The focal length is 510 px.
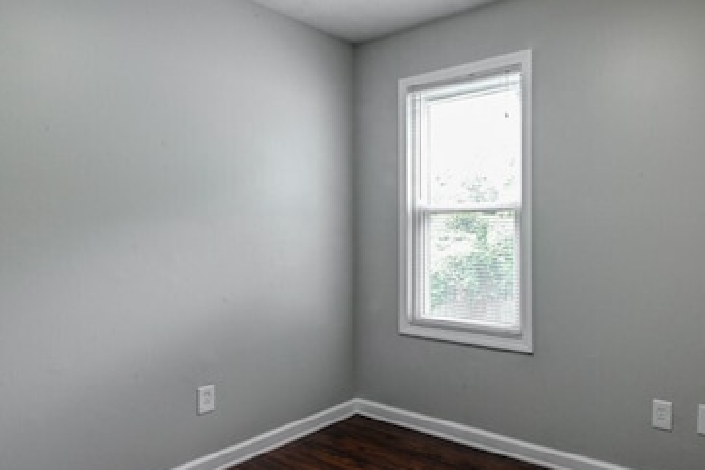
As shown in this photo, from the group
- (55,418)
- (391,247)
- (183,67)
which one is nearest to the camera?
(55,418)

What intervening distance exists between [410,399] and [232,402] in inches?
41.8

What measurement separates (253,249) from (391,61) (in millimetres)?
1475

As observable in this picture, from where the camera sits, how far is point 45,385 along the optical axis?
7.22 feet

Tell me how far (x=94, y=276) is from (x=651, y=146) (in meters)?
2.53

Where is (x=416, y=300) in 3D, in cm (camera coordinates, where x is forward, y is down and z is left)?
(318, 41, -43)

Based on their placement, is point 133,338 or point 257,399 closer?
point 133,338

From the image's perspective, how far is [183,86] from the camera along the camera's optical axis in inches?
104

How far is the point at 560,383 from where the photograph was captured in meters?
2.49

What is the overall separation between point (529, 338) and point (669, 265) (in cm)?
80

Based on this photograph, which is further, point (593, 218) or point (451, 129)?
point (451, 129)

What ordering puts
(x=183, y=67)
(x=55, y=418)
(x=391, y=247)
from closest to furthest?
1. (x=55, y=418)
2. (x=183, y=67)
3. (x=391, y=247)

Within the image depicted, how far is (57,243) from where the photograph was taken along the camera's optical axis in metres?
2.24

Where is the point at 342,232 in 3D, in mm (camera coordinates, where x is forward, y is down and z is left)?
(3437, -17, 34)

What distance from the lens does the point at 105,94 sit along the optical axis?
238 centimetres

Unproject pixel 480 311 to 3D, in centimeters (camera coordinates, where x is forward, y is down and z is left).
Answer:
(287, 45, -76)

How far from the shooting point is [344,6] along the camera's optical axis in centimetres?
294

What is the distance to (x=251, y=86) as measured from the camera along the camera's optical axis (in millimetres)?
2924

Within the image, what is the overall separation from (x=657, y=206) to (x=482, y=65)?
4.05 feet

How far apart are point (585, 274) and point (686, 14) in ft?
4.14

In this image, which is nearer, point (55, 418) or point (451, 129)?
point (55, 418)

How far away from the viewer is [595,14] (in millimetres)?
2367

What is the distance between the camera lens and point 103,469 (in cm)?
236
